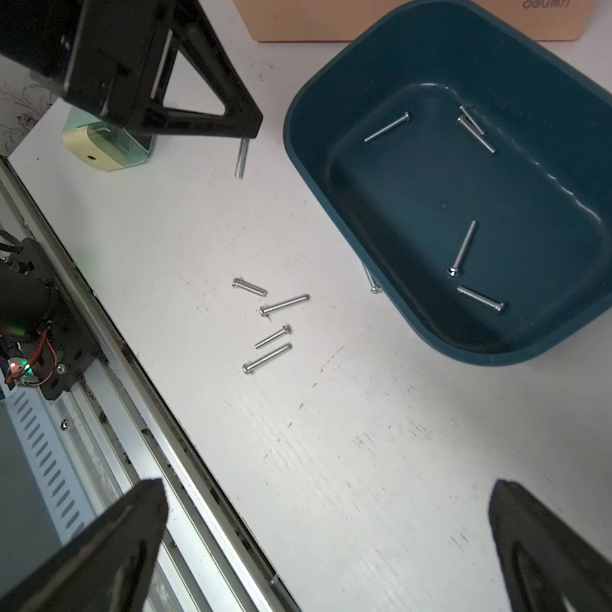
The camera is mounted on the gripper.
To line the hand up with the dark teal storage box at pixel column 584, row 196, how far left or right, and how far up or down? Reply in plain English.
The end effector points straight at the dark teal storage box after shifting 19 cm right and 4 cm up.

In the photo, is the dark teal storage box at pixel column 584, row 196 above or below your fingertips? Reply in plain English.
In the photo, the dark teal storage box at pixel column 584, row 196 is above the fingertips.

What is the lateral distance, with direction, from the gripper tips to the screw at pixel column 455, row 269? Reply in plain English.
Compared with the fingertips, the screw at pixel column 455, row 269 sits off to the side by 10 cm right.

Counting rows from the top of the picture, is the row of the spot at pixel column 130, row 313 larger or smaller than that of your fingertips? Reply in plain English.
The row number is smaller for the spot at pixel column 130, row 313.

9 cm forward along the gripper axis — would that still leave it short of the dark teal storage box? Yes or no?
Yes

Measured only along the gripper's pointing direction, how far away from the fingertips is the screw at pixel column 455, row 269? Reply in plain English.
The approach depth from the fingertips to the screw at pixel column 455, row 269 is about 18 cm.

